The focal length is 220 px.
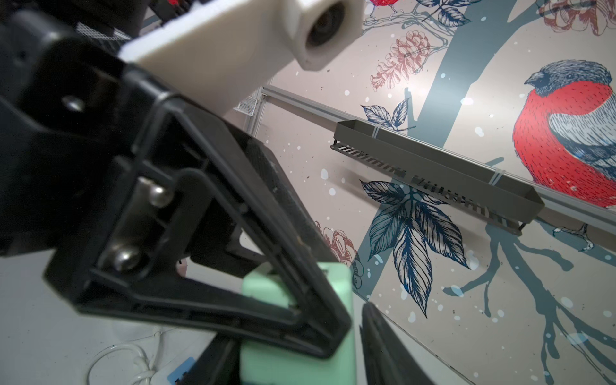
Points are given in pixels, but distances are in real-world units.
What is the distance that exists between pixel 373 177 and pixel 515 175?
0.311 metres

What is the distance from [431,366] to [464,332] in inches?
4.80

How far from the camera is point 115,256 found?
0.061m

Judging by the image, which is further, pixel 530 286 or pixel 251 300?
pixel 530 286

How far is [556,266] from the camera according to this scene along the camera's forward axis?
0.448 meters

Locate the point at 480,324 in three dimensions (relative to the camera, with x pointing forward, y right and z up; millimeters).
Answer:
(512, 412, -302)

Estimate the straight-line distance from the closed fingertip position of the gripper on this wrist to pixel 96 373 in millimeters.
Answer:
349

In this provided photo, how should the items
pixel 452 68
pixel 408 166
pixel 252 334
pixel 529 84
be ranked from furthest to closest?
pixel 452 68, pixel 529 84, pixel 408 166, pixel 252 334

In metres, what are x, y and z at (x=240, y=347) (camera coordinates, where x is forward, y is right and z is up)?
(0.074, -0.023, -0.051)

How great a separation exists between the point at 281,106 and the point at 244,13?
766 mm

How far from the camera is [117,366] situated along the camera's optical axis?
278mm

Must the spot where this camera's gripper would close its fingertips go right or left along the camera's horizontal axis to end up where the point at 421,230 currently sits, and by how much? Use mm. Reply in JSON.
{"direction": "right", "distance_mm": 307}

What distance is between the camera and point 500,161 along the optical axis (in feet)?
1.615

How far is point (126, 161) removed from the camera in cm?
5.8

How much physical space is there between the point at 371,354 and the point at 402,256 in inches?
23.19

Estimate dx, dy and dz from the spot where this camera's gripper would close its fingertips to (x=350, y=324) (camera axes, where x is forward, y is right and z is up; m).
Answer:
(-0.030, 0.014, 0.013)

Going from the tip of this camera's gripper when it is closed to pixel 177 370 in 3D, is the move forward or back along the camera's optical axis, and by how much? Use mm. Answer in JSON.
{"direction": "forward", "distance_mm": 182}

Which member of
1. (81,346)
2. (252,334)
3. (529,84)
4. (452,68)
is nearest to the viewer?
(252,334)

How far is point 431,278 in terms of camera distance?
22.30 inches

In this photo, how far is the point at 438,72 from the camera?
554 mm

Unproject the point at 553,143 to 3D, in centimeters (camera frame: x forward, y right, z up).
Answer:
(44.8, 51.3, 8.8)

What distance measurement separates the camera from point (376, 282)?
0.634 m

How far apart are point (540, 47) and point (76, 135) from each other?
73.6 centimetres

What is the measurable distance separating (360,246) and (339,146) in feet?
0.984

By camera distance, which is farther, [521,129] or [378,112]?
[378,112]

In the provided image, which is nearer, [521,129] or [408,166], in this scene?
[408,166]

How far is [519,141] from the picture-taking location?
476 millimetres
